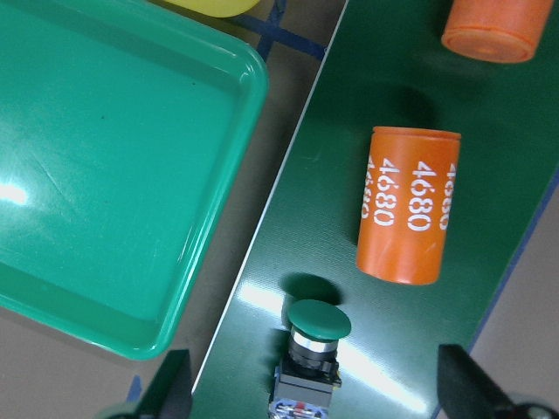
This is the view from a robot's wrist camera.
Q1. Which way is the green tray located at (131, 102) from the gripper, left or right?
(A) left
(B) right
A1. A

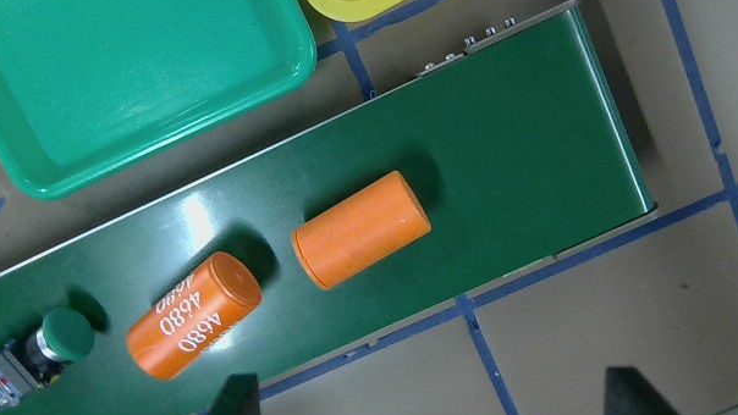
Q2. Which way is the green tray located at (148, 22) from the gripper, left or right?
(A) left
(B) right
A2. A

